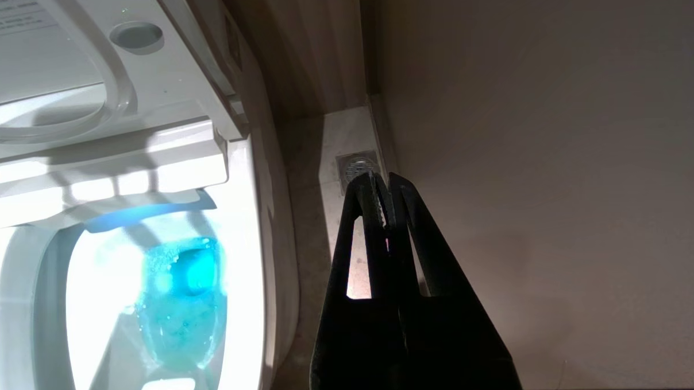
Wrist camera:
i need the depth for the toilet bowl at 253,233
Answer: 455 millimeters
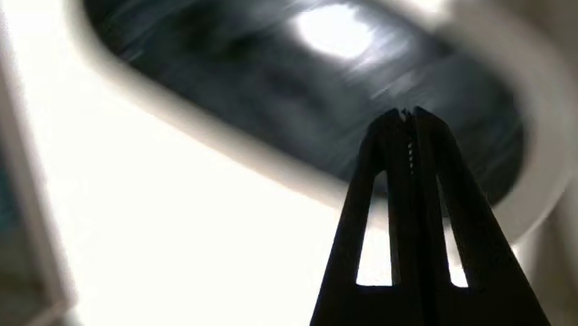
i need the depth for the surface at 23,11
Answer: 646 millimeters
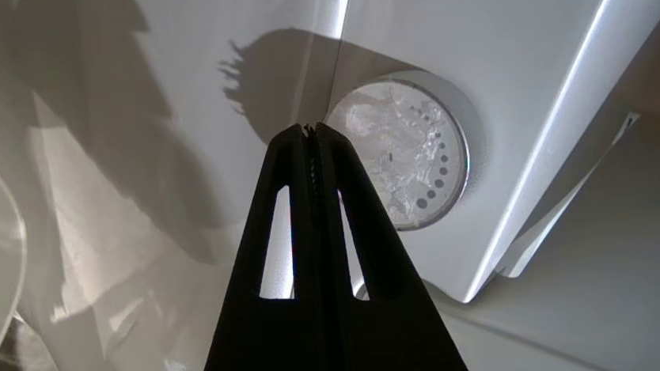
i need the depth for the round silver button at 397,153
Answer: 148 millimeters
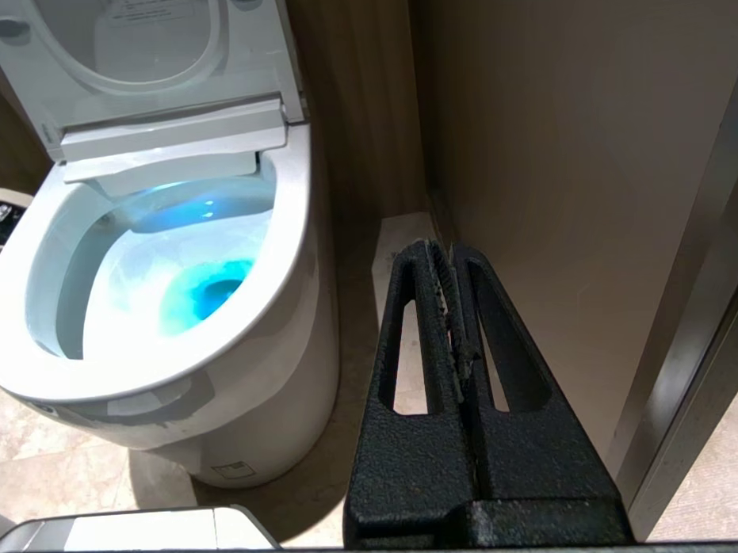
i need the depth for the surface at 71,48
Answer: 723 millimeters
